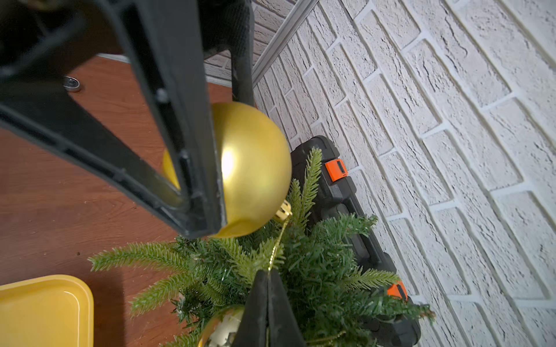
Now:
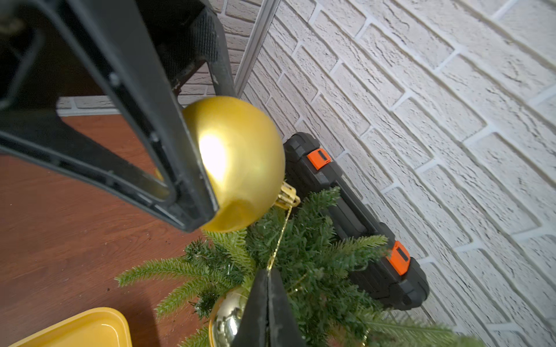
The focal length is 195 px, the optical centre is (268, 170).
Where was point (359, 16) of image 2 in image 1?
[414, 28]
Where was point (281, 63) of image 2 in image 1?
[313, 56]
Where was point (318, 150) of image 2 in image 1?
[337, 160]
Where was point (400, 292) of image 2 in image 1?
[391, 331]
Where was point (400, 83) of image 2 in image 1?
[438, 112]
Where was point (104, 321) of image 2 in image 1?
[68, 289]
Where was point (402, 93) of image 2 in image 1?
[438, 123]
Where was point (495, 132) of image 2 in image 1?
[529, 190]
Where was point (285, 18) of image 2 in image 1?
[329, 8]
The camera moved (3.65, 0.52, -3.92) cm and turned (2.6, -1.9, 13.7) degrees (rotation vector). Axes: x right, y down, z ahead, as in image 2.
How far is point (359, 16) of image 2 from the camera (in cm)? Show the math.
Same point in image 1: (414, 28)
Lens distortion: small, but non-square pixels can throw off triangulation
Estimated depth ~ 48.0 cm
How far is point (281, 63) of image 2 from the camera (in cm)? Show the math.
Same point in image 1: (313, 56)
Lens distortion: small, but non-square pixels can throw off triangulation
Estimated depth ~ 68.8 cm
